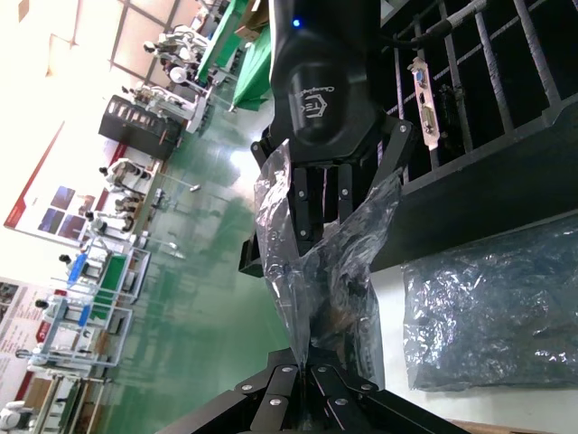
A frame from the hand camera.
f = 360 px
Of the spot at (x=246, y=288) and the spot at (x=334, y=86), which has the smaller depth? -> the spot at (x=334, y=86)
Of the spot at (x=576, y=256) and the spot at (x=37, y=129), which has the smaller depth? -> the spot at (x=576, y=256)
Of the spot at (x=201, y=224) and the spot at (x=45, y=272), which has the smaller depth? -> the spot at (x=201, y=224)
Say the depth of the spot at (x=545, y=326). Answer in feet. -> about 1.1 ft
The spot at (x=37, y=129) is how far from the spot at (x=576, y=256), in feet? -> about 29.0 ft
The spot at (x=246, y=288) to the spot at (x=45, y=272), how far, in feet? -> about 18.6 ft
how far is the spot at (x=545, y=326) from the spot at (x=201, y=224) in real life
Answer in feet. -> about 14.4 ft
